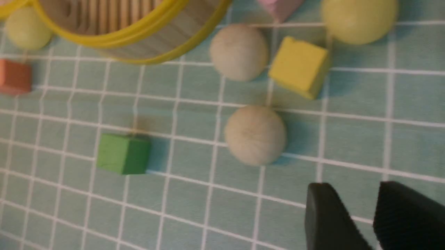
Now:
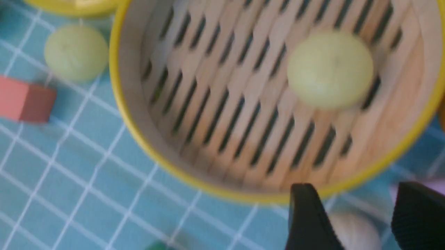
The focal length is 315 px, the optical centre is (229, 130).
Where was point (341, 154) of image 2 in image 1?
out of view
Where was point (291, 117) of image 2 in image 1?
out of view
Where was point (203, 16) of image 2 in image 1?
out of view
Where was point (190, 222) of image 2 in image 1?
[140, 104]
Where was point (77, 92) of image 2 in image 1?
[42, 59]
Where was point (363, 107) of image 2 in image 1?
out of view
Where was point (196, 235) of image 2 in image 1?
[147, 111]
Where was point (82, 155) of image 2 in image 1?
[58, 99]
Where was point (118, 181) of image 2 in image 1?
[85, 103]
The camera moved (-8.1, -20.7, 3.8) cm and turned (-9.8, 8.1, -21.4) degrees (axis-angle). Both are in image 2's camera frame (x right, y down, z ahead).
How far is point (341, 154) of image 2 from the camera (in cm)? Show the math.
In image 1: out of view, so can't triangulate
Depth ≈ 22.5 cm
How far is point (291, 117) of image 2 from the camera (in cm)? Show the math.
In image 1: out of view, so can't triangulate
Depth ≈ 23.5 cm
